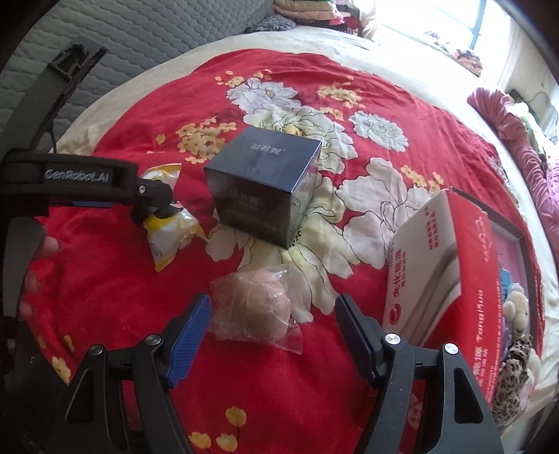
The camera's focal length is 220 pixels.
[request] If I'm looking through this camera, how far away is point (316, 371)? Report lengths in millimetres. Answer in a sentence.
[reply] Point (316, 371) sits about 140 mm away.
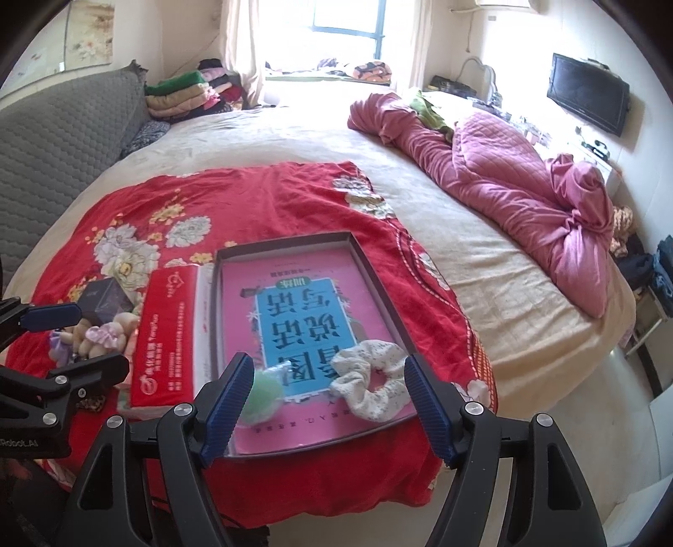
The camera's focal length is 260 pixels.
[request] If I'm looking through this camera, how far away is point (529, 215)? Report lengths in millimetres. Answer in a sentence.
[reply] Point (529, 215) sits about 487 mm away.
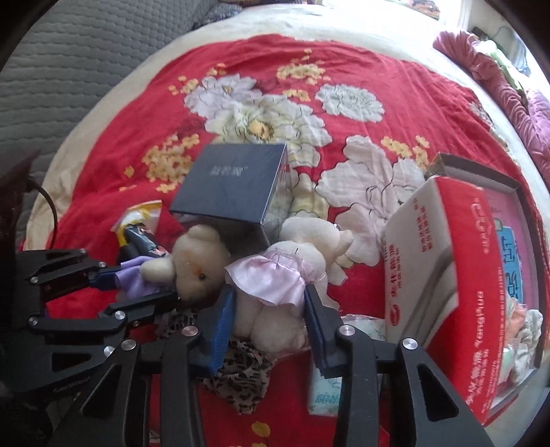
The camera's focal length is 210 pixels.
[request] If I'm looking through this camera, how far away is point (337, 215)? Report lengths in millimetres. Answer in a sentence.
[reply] Point (337, 215) sits about 187 mm away.
